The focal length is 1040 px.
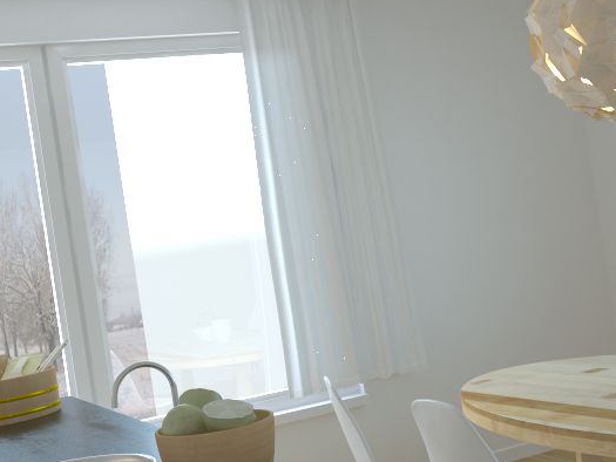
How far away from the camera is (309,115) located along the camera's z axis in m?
5.25

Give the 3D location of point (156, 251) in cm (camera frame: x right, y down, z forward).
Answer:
(-74, 10, 506)

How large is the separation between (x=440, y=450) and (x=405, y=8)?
335 cm

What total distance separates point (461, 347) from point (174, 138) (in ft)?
6.29

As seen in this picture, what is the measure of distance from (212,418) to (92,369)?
332 centimetres

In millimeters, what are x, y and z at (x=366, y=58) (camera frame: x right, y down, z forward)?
(308, -908, 5439)

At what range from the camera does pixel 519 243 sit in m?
5.84

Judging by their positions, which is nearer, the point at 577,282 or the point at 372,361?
the point at 372,361

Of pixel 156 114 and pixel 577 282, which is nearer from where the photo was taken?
pixel 156 114

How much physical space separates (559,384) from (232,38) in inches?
99.3

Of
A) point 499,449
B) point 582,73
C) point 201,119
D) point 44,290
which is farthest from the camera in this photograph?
point 499,449

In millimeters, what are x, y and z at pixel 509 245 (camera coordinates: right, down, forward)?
(1133, 82, 5816)

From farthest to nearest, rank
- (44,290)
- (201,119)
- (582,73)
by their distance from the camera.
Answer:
(201,119)
(44,290)
(582,73)

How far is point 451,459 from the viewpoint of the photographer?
2.78 meters

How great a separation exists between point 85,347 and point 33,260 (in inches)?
18.7

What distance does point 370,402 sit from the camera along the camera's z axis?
210 inches

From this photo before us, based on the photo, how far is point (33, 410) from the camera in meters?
3.27

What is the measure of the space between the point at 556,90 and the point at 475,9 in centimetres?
260

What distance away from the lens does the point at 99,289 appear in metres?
4.91

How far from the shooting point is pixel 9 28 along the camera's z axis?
475cm

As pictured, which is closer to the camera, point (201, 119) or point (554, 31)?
point (554, 31)

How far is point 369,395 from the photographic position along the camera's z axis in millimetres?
5326

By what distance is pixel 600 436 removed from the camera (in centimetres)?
288
